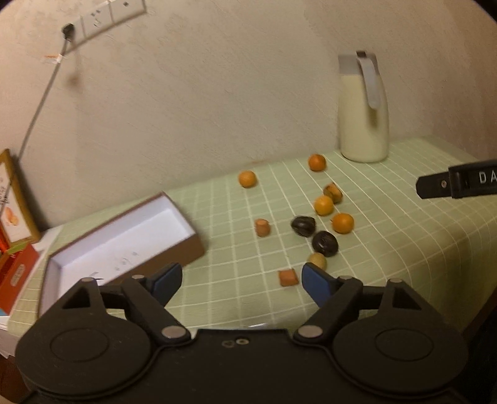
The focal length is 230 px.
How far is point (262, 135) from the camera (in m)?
0.583
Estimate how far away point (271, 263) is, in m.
0.321
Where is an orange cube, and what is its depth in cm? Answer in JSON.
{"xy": [289, 278], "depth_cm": 27.1}
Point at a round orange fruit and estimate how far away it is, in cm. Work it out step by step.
Position in the image: (323, 204)
Endpoints: (323, 195), (323, 215)
Span in the image = 215 − 195 = 20 px
Physical span ≈ 3.4 cm
Distance = focal length × physical span ÷ span in the image = 230 × 3.4 ÷ 20 = 39.1 cm
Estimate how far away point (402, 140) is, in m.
0.575
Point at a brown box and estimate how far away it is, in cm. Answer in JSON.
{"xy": [151, 236], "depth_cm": 44.0}
